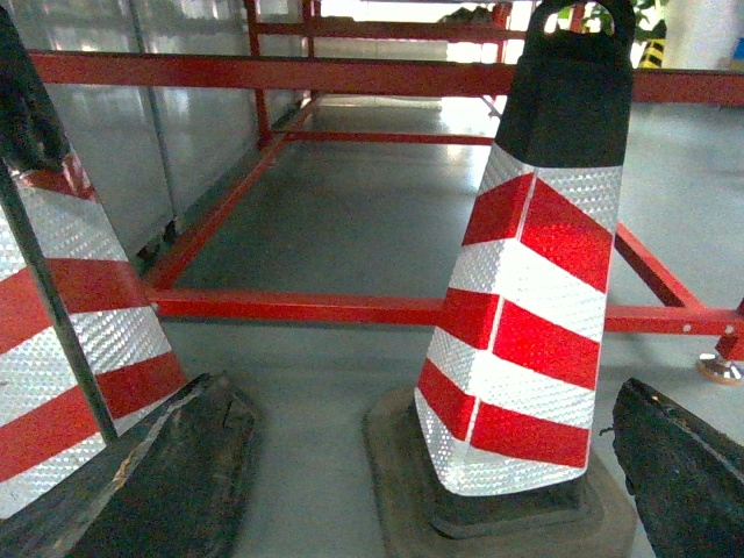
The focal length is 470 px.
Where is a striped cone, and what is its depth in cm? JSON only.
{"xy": [505, 390], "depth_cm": 53.8}
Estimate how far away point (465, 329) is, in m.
0.562
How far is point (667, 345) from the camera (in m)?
1.034
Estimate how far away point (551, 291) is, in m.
0.492
